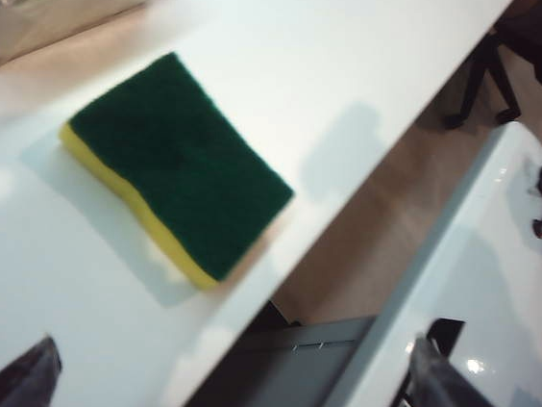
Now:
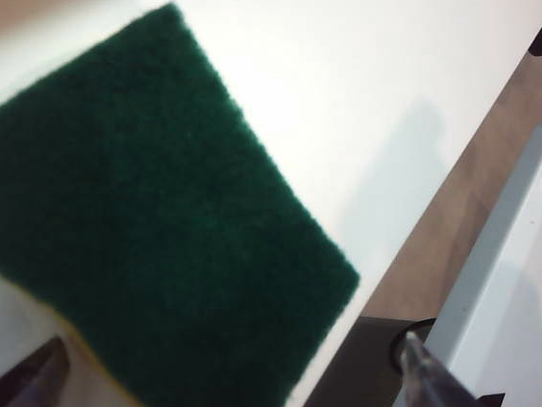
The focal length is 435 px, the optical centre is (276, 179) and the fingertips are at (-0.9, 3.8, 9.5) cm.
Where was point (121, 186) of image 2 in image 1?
[153, 132]
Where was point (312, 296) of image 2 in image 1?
[262, 196]
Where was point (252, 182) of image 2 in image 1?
[223, 137]
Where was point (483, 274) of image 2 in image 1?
[440, 235]
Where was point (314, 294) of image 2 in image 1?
[263, 195]
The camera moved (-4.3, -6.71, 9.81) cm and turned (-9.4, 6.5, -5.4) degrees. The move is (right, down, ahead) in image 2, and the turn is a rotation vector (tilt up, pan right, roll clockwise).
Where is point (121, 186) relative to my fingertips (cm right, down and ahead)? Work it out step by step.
In image 1: (153, 132)
Lens distortion: small
Without the rotation = (153, 132) rotated by (9.4, -6.5, 5.4) degrees = (101, 39)
Disparity in y = 39 - 186 = -147 px
Pixels from centre = 39 - 179 = -140 px
Depth = (focal length * move down - pixels from centre * move ahead) / disparity = (435 * (-6.71) - (-140) * 9.81) / (-147) = (-2918.85 - (-1373.4)) / (-147) = -1545.45 / (-147) = 10.5 cm
Right of the camera = (x - centre x) * depth / focal length = (121 - 276) * 10.5 / 435 = -3.7 cm
Down from the camera = (y - centre y) * depth / focal length = (186 - 179) * 10.5 / 435 = 0.2 cm
From the fingertips = (right, down, depth) - fingertips = (-3.7, 0.2, 10.5) - (-0.9, 3.8, 9.5) = (-2.8, -3.6, 1.0) cm
Is that point where the fingertips would close? no
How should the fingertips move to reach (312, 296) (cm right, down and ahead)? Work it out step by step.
In image 1: (262, 196)
Lens distortion: small
Without the rotation = (262, 196) rotated by (9.4, -6.5, 5.4) degrees = (214, 120)
Disparity in y = 120 - 296 = -176 px
Pixels from centre = 120 - 179 = -59 px
Depth = (focal length * move down - pixels from centre * move ahead) / disparity = (435 * (-6.71) - (-59) * 9.81) / (-176) = (-2918.85 - (-578.79)) / (-176) = -2340.06 / (-176) = 13.3 cm
Right of the camera = (x - centre x) * depth / focal length = (312 - 276) * 13.3 / 435 = 1.1 cm
Down from the camera = (y - centre y) * depth / focal length = (296 - 179) * 13.3 / 435 = 3.6 cm
From the fingertips = (right, down, depth) - fingertips = (1.1, 3.6, 13.3) - (-0.9, 3.8, 9.5) = (2.0, -0.2, 3.8) cm
Is that point where the fingertips would close? no
